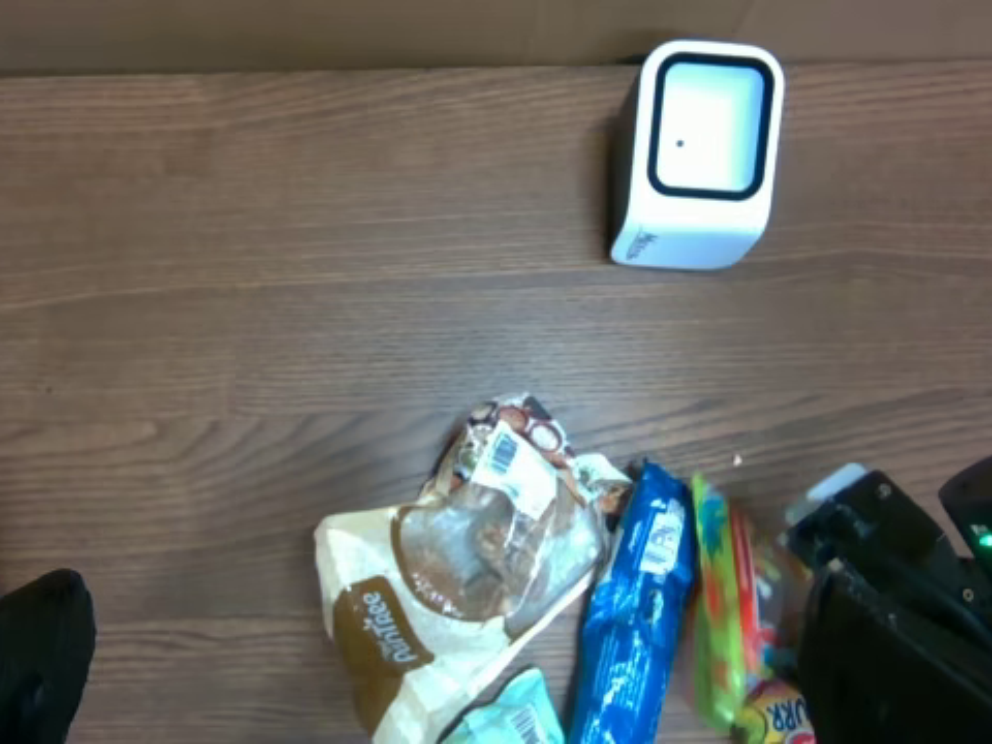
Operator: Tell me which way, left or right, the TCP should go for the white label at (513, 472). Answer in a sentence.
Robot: I'd say right.
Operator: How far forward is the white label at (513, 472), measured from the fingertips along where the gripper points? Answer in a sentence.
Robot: The white label at (513, 472) is 26.5 cm ahead.
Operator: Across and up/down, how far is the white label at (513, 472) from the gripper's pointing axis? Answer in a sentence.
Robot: Move the gripper 4.5 cm to the right and 15.7 cm down.
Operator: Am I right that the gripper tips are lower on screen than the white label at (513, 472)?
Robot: Yes.
